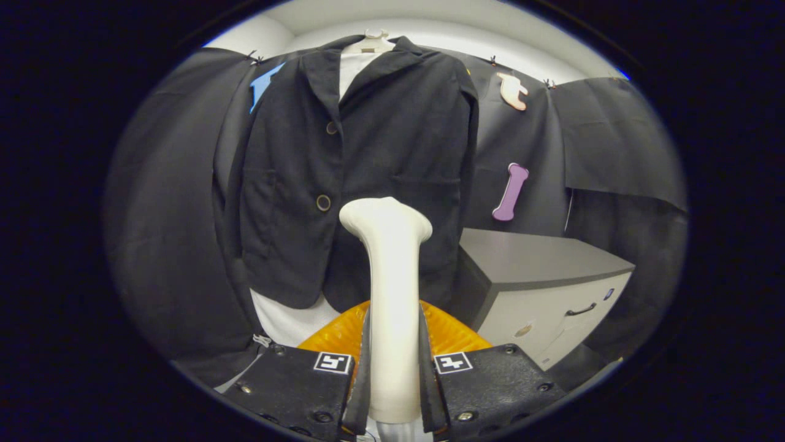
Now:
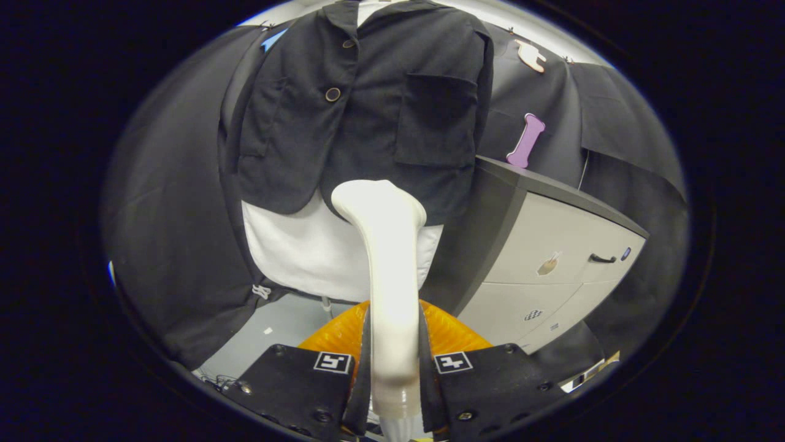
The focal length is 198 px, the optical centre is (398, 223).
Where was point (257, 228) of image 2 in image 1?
[269, 313]
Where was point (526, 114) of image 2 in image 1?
[510, 165]
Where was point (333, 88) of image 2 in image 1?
[323, 195]
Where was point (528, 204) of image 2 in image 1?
[499, 302]
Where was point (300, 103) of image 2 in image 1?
[294, 207]
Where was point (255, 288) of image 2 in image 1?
[255, 337]
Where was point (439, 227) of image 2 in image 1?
hidden
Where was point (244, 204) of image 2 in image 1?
[253, 291]
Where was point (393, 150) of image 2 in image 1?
hidden
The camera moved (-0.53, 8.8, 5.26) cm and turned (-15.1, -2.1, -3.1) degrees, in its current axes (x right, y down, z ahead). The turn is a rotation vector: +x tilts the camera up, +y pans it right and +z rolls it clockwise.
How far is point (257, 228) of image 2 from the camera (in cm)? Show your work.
Same point in image 1: (269, 313)
Lens distortion: too large to triangulate
Estimated depth ~ 25.4 cm
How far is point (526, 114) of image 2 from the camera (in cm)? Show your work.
Same point in image 1: (510, 165)
Lens distortion: too large to triangulate
Estimated depth ~ 60.1 cm
